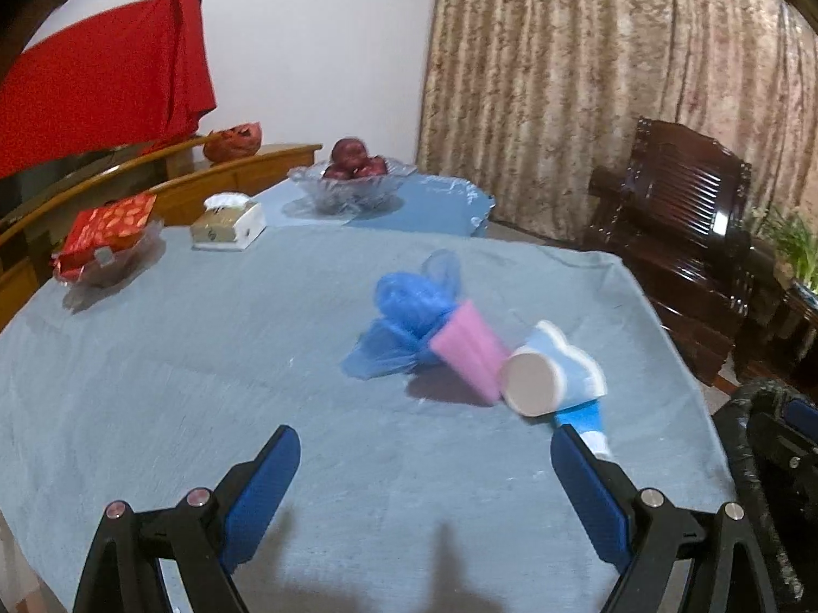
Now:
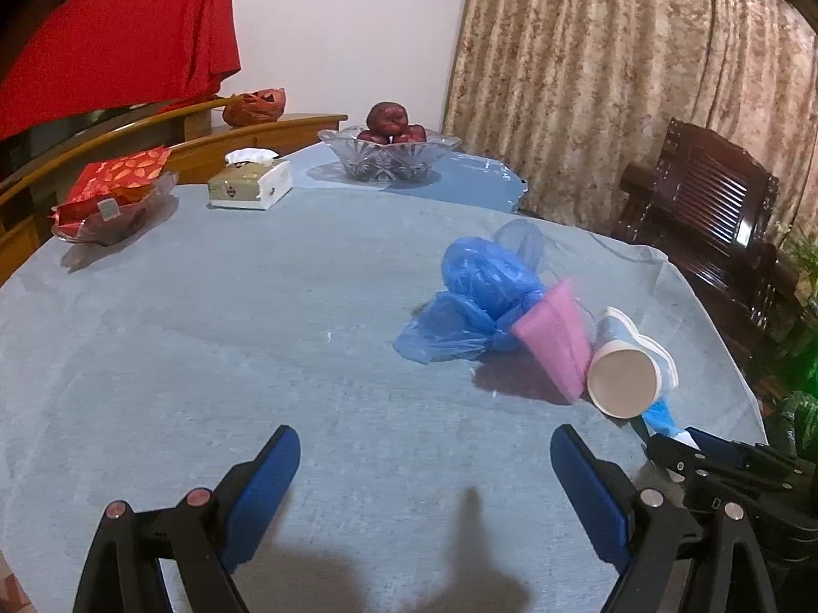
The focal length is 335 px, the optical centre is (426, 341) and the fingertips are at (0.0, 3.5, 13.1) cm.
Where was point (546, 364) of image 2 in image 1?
[462, 373]
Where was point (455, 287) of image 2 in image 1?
[387, 314]
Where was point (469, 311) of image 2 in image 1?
[396, 333]
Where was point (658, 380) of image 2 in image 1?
[559, 380]
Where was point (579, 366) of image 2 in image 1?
[493, 372]
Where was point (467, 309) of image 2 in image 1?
[395, 332]
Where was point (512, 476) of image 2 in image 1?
[431, 467]
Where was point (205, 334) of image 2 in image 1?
[192, 365]
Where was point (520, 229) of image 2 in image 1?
[442, 258]
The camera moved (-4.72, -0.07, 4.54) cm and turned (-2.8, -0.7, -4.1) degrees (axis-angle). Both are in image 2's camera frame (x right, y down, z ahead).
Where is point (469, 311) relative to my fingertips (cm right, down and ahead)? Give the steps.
Same point in image 1: (396, 333)
Lens distortion: small
Corrected for the turn = (396, 333) rotated by (2.8, 0.7, 4.1) degrees = (401, 315)
Disparity in x = 401 - 469 = -68 px
Pixels from centre = 401 - 426 = -25 px
Depth = (focal length * move right - pixels from centre * move ahead) / disparity = (335 * (-4.72) - (-25) * 4.54) / (-68) = (-1581.2 - (-113.5)) / (-68) = -1467.7 / (-68) = 21.6 cm
Right of the camera = (x - centre x) * depth / focal length = (469 - 426) * 21.6 / 335 = 2.8 cm
Down from the camera = (y - centre y) * depth / focal length = (311 - 341) * 21.6 / 335 = -1.9 cm
From the fingertips = (right, down, depth) - fingertips = (2.8, -1.9, 21.6) - (0.0, 3.5, 13.1) = (2.8, -5.4, 8.5) cm
If I closed now, would that point be between the fingertips? no
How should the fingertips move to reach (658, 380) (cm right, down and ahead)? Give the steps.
Same point in image 1: (559, 380)
Lens distortion: too large to triangulate
Estimated depth: about 16.9 cm
Right of the camera: about 14.3 cm
Down from the camera: about 2.4 cm
From the fingertips = (right, down, depth) - fingertips = (14.3, 2.4, 16.9) - (0.0, 3.5, 13.1) = (14.3, -1.1, 3.8) cm
If I closed now, would that point be between the fingertips? no
